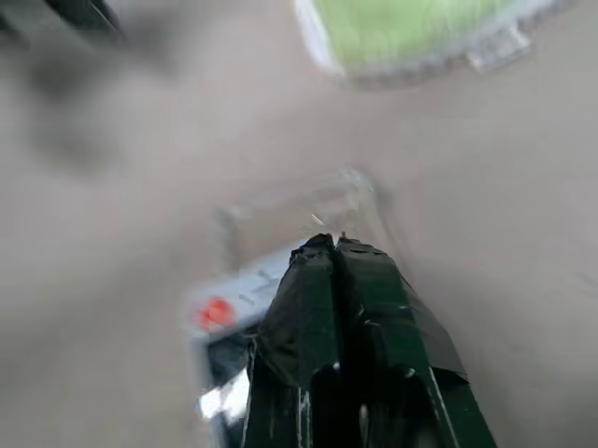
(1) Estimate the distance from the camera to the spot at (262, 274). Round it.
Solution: I'd estimate 4 in.
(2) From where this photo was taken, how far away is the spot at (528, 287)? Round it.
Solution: 4 in.
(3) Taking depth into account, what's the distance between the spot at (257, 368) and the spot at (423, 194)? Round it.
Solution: approx 4 in
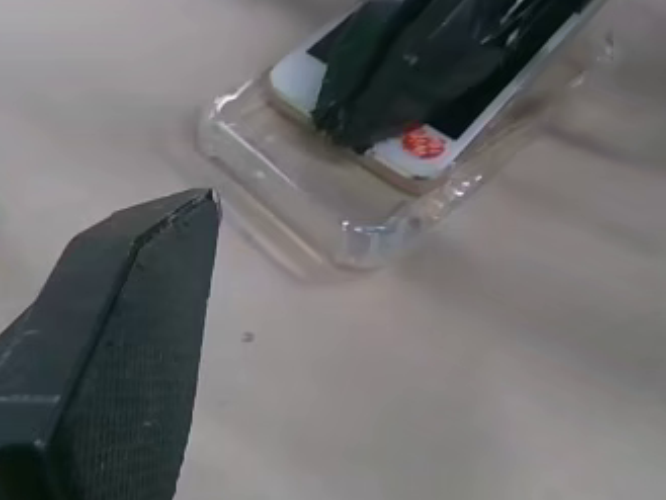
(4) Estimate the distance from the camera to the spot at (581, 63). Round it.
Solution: I'd estimate 9 in.
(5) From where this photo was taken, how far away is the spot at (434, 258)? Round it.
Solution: 7 in.
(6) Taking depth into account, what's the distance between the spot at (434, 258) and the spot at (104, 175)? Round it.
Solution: approx 3 in
